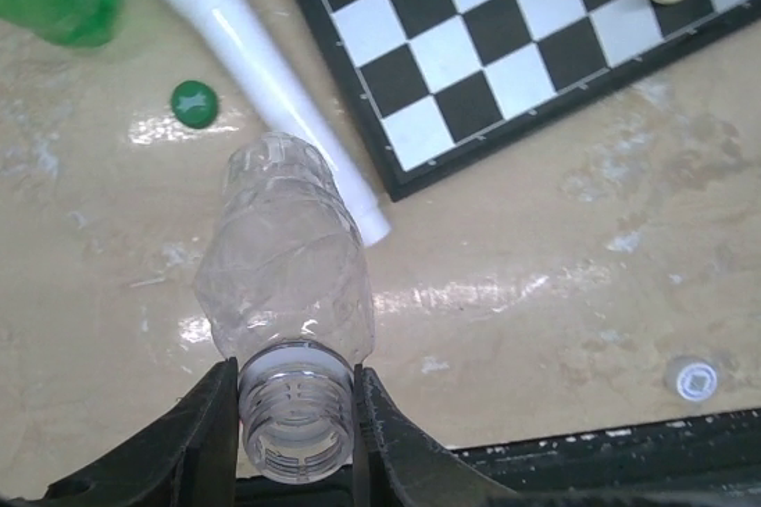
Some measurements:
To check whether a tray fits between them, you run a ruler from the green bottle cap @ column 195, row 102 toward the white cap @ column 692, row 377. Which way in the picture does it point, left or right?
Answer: right
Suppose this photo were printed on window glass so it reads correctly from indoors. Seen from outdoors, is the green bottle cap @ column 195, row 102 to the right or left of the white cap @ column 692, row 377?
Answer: right
